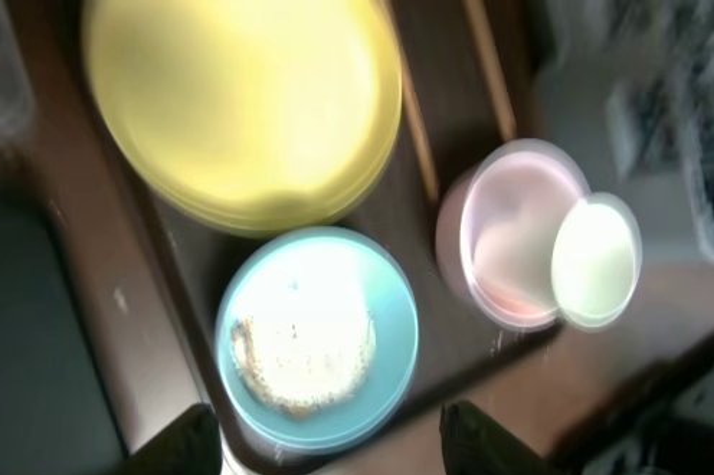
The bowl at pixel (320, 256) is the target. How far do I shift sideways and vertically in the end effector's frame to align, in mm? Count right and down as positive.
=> -3, 54
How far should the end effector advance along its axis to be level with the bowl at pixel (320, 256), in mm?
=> 191
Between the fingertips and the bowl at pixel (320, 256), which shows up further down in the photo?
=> The fingertips
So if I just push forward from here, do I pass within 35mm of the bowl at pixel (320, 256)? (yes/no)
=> No
